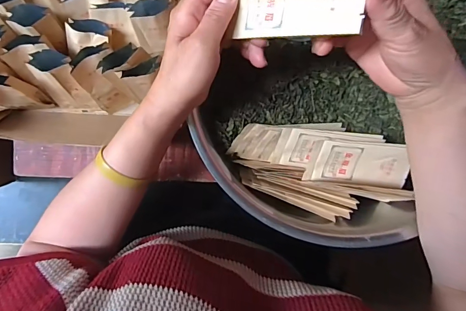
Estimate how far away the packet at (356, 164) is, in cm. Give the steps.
Opposite edges: (309, 163), (409, 173)
Actual size ≈ 10.6 cm
Size in pixels = sqrt((409 - 309)^2 + (173 - 163)^2) = 100 px
Focal length ≈ 360 px
Distance from the camera = focal length * actual size / size in pixels = 360 * 10.6 / 100 = 38.2 cm
